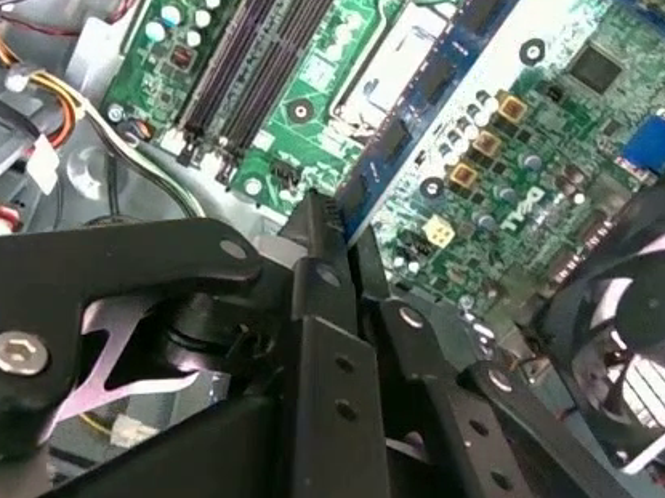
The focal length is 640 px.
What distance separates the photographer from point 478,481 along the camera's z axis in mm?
84

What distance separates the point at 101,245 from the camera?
0.097 meters

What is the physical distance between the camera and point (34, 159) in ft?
0.729

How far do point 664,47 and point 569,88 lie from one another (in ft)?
0.138

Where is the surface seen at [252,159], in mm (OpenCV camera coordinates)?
(-39, -43, 305)

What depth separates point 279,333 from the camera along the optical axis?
107 millimetres

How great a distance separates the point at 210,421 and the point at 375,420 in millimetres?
22

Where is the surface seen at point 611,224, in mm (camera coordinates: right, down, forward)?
(121, -10, 287)

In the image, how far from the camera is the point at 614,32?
0.953 feet

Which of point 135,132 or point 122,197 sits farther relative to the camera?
point 122,197

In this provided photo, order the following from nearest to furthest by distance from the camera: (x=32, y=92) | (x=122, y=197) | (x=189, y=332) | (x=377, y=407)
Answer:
(x=377, y=407)
(x=189, y=332)
(x=32, y=92)
(x=122, y=197)

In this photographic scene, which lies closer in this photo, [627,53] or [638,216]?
[638,216]

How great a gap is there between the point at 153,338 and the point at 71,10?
230mm

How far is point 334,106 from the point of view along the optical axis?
291mm

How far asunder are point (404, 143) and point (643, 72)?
198 millimetres

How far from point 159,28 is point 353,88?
87 millimetres

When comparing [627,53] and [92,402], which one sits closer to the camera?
[92,402]

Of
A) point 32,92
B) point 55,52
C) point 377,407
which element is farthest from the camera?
point 55,52

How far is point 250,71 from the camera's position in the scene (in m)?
0.280

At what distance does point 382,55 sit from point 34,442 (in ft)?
0.799

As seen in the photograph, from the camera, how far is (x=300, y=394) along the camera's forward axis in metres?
0.083

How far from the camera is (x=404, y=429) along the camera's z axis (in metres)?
0.104

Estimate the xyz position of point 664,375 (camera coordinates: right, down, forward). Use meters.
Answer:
(0.113, 0.044, 0.224)
